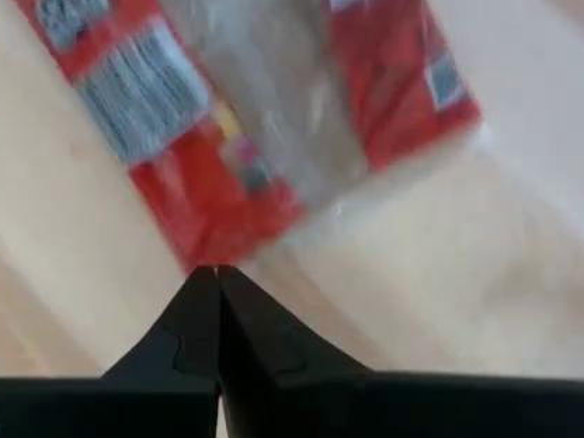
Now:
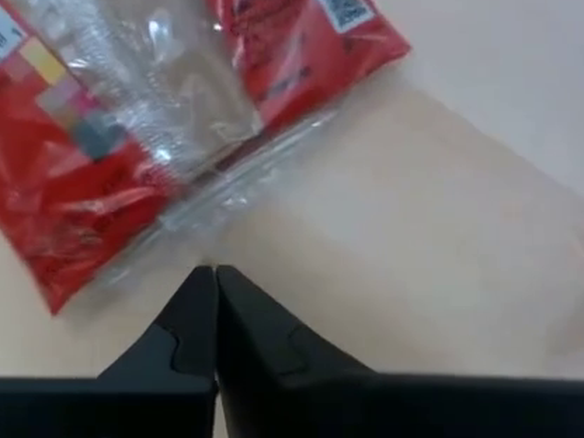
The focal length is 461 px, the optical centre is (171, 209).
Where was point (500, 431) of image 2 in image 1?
on the gripper
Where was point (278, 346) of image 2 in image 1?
on the gripper
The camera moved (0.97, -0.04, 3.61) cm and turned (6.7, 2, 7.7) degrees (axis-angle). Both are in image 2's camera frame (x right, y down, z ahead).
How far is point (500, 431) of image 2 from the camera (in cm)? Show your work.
Same point in image 1: it moves with the camera, so can't triangulate
Depth by eye ≈ 3.6 cm
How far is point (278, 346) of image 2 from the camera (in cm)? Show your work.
Same point in image 1: it moves with the camera, so can't triangulate
Depth by eye ≈ 6.8 cm
